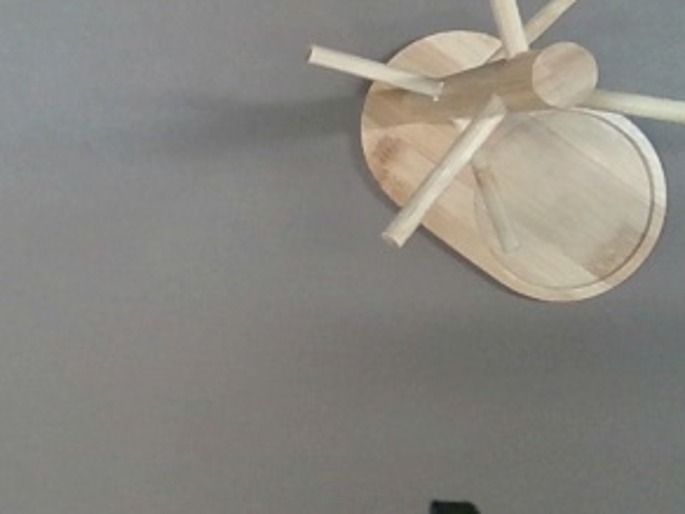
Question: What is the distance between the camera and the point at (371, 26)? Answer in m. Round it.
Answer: 0.62

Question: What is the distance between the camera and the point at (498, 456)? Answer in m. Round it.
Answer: 0.66

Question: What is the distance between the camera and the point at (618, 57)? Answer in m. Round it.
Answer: 0.64

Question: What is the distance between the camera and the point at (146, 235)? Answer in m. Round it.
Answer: 0.62

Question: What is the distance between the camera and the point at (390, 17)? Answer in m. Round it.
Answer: 0.62

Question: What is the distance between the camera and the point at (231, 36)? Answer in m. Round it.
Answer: 0.61

